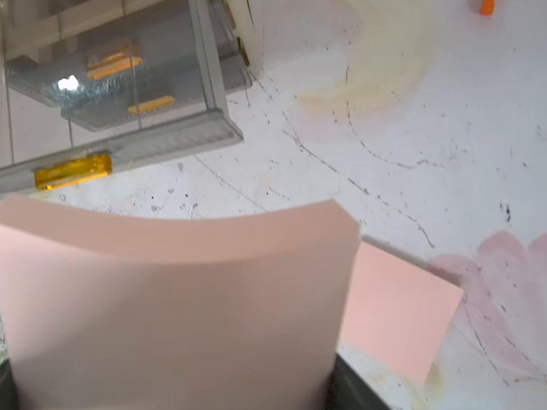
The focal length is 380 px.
**Compare the depth of pixel column 112, row 1 and pixel column 71, row 263; which is closer to the camera?**
pixel column 71, row 263

**Work out how far pixel column 94, row 329 is from the camera's viewpoint. (Unit: cm) Just the number.**
6.4

**Find the real distance, not the image one, between pixel column 316, row 27 and pixel column 439, row 81. (Unit: cm) Just the number.**
11.7

**please estimate depth for pixel column 539, row 354
(Unit: cm) Just the number.**
35.3

**camera to pixel column 462, row 102 distance pls
(Unit: cm) Just the number.**
37.2

**What distance is pixel column 316, row 27 from the camera at (cm)? Just the number.**
39.0

**Depth of pixel column 439, row 81 from the viewer (cm)? Just the number.**
37.5

**I'm wondering how far pixel column 71, row 263 is from pixel column 539, row 354. (Unit: cm) Just the number.**
37.4

